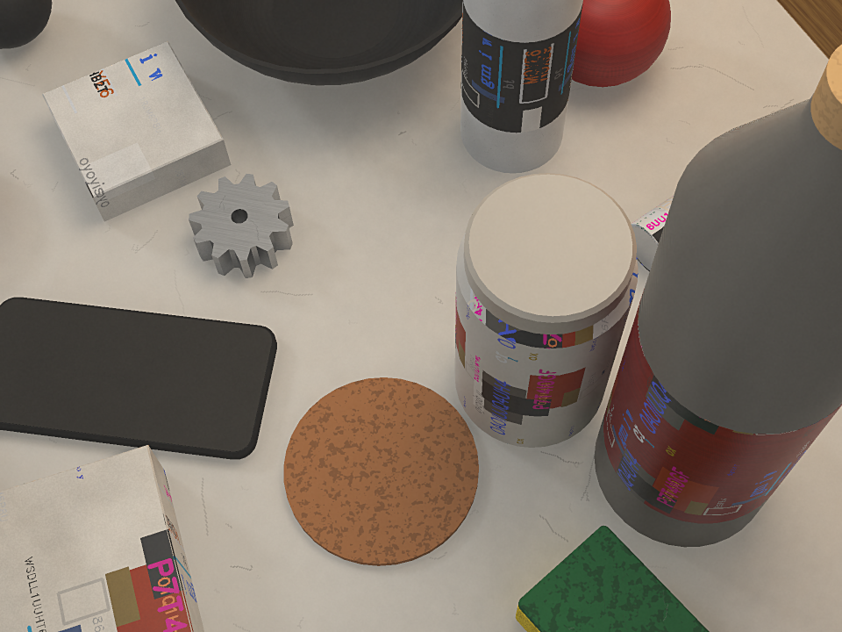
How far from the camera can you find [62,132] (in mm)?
667

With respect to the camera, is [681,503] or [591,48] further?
[591,48]

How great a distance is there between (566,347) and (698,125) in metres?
0.256

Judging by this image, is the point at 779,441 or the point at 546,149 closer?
the point at 779,441

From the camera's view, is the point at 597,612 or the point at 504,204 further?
the point at 597,612

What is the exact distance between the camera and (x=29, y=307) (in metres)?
0.639

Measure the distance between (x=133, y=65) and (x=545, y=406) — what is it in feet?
1.057

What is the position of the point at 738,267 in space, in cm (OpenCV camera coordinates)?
(9.9, -1.5, 37.1)

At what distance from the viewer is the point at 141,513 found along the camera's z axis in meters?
0.555

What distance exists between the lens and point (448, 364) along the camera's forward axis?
2.062ft

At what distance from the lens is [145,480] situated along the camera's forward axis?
22.13 inches

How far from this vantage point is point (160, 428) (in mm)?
607

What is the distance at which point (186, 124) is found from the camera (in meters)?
0.668

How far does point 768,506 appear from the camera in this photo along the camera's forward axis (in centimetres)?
59.0

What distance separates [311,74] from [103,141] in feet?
0.411

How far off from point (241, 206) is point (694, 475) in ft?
0.960

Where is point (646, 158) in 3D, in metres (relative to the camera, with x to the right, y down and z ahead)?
(0.130, -0.091, 0.684)
